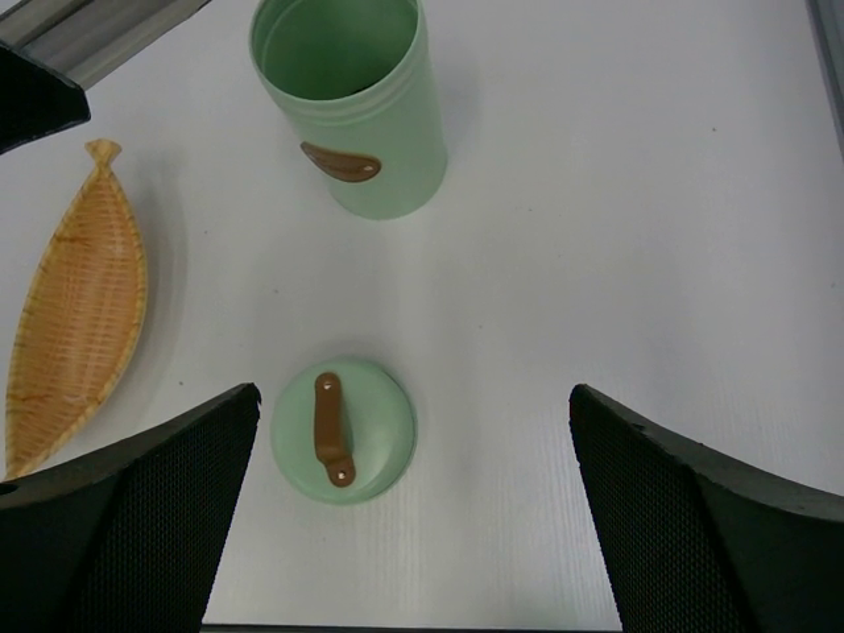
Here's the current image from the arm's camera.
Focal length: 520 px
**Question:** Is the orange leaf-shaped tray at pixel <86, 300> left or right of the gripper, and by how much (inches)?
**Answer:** 11.2 in left

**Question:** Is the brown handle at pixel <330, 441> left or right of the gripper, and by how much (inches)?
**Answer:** 2.3 in left

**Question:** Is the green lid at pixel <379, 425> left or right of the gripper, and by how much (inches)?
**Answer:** 1.0 in left

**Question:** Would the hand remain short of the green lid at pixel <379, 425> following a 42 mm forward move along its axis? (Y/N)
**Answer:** Y

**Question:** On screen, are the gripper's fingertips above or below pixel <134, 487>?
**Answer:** Above

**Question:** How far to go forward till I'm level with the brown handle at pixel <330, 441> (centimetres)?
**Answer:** About 8.3 cm

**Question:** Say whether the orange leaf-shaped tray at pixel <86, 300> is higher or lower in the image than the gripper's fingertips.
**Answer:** Higher

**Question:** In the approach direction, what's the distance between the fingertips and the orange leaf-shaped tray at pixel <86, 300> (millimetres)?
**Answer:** About 218 mm

